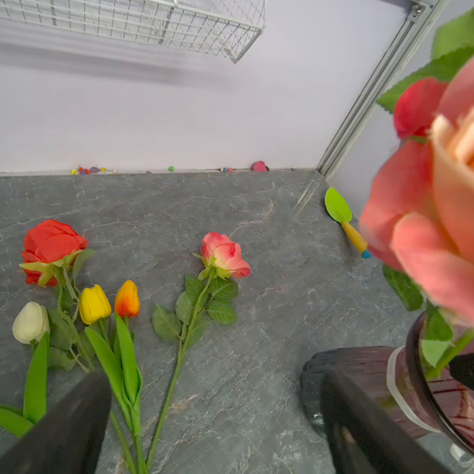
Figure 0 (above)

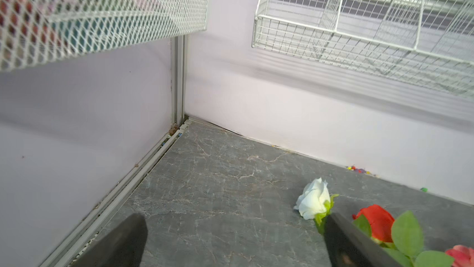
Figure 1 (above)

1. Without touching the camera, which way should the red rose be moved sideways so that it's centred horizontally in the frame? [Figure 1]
left
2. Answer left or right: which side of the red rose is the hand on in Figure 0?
right
